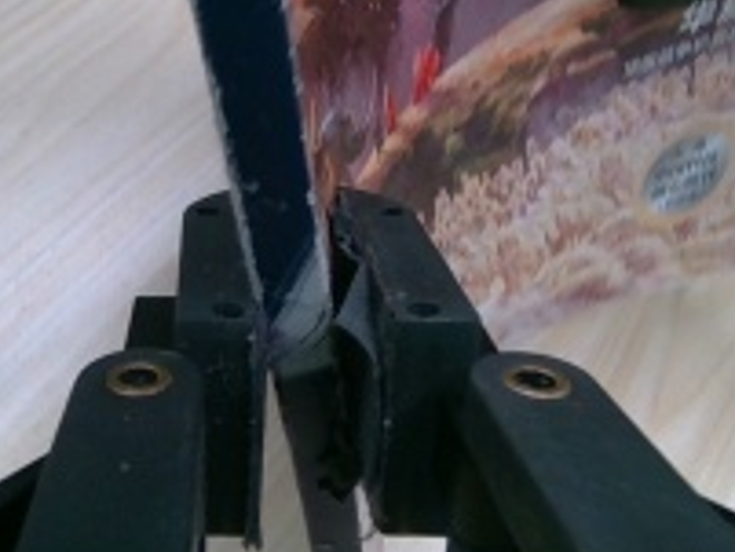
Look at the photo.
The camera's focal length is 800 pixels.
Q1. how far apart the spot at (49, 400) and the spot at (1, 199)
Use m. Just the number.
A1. 0.066

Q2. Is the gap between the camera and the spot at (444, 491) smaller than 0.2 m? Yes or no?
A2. yes

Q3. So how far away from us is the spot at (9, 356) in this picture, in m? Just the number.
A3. 0.193

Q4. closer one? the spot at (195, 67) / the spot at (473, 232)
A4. spot at (473, 232)

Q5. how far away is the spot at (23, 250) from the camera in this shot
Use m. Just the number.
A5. 0.211

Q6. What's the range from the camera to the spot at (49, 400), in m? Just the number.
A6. 0.191

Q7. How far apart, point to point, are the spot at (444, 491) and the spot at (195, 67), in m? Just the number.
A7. 0.214

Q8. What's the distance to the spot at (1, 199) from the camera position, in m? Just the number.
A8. 0.218

